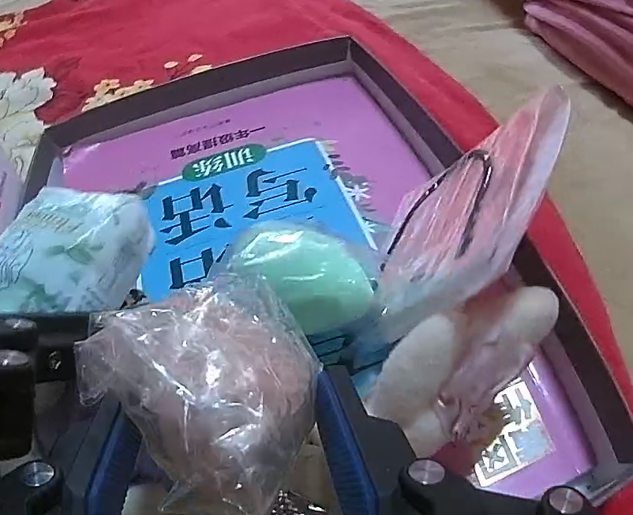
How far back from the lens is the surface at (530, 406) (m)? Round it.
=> Approximately 0.17 meters
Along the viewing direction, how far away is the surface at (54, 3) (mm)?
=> Approximately 537 millimeters
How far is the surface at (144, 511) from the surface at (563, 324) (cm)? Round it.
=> Approximately 16 centimeters
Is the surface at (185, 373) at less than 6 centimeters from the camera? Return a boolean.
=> False
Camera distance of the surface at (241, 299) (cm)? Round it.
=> Approximately 12 centimeters
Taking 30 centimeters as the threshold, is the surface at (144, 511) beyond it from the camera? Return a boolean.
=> False
